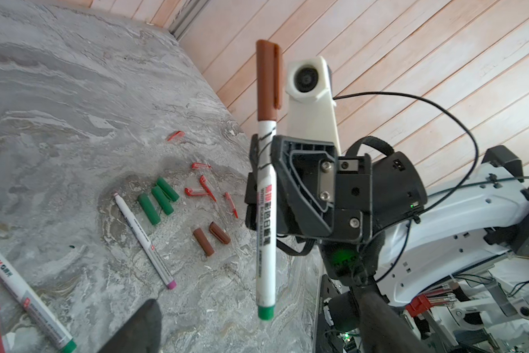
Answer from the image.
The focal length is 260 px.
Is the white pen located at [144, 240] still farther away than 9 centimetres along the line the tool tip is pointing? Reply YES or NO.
YES.
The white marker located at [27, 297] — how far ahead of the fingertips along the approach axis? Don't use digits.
Eight centimetres.
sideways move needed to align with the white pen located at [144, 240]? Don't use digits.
Fourteen centimetres to the left.
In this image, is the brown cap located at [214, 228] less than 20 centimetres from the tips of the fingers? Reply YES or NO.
NO.
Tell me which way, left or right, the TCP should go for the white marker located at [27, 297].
Left.
